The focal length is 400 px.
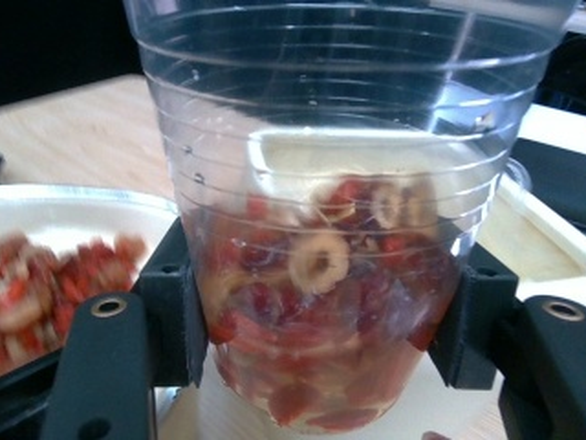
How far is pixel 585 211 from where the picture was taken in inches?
34.92

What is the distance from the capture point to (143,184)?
0.448 meters

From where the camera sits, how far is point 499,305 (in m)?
0.077

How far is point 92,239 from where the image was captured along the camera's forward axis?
20.5 centimetres

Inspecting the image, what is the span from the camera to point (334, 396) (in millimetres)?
80

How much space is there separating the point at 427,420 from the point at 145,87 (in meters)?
0.672

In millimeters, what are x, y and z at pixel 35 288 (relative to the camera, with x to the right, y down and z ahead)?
(-108, 29, 159)

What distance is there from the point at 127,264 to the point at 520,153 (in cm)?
113.0

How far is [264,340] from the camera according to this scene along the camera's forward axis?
7.4cm

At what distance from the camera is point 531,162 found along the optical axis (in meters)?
1.039

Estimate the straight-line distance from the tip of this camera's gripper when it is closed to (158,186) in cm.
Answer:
37.4

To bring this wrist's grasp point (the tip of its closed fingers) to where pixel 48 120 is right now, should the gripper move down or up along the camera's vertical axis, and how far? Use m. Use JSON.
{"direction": "up", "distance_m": 0.149}

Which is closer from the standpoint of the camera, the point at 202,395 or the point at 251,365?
the point at 251,365

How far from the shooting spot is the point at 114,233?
210mm

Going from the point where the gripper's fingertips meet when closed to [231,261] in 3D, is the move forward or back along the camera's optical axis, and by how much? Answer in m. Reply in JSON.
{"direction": "back", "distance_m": 0.044}

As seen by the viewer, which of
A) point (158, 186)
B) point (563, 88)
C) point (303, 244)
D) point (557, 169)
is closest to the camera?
point (303, 244)

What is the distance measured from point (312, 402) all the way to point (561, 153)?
127.4 centimetres

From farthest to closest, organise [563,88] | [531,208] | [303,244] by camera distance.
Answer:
[563,88] → [531,208] → [303,244]

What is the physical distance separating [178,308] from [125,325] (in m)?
0.013

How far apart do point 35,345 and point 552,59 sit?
95.0 cm

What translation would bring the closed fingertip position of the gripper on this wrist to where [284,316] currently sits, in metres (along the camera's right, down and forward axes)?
(-0.003, 0.011, -0.042)

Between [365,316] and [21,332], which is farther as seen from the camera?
[21,332]

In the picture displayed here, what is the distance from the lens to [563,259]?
0.209m

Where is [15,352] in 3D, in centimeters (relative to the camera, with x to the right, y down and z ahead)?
(-10.2, 4.9, 14.0)

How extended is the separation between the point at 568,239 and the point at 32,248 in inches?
10.64

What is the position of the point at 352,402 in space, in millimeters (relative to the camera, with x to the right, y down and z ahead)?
(12, 37, 82)
